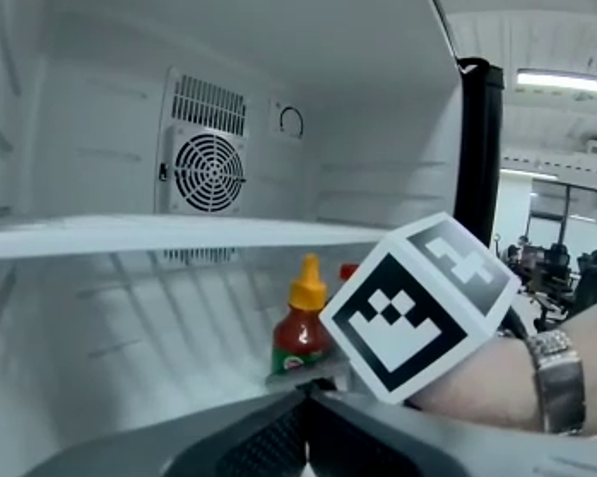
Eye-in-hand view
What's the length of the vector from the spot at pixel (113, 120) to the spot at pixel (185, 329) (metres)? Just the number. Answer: 0.222
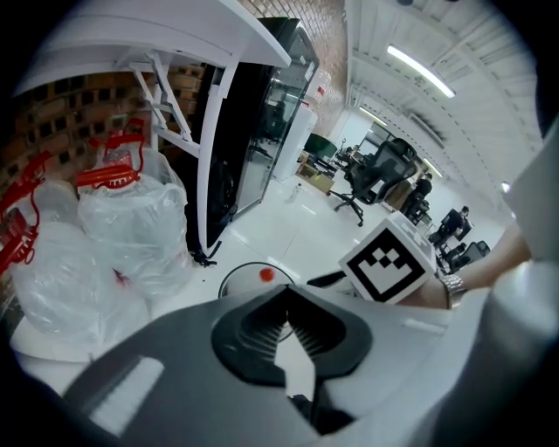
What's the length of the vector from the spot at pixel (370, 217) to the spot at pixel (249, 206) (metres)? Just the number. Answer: 2.147
